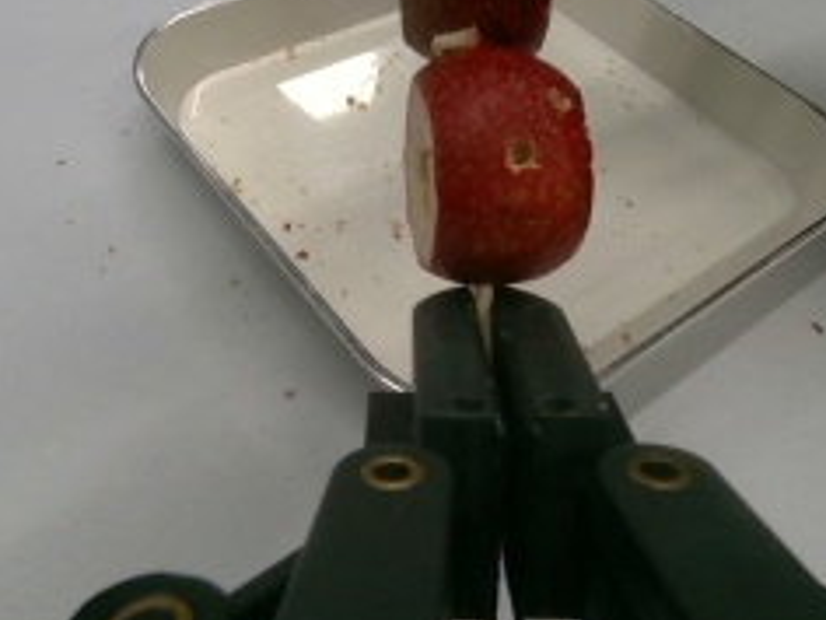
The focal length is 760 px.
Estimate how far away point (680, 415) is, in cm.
16.4
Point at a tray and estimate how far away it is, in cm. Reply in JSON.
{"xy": [274, 71], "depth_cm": 22.1}
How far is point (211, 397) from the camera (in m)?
0.157
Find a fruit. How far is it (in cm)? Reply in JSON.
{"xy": [498, 148], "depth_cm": 8.3}
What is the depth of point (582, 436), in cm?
7.2
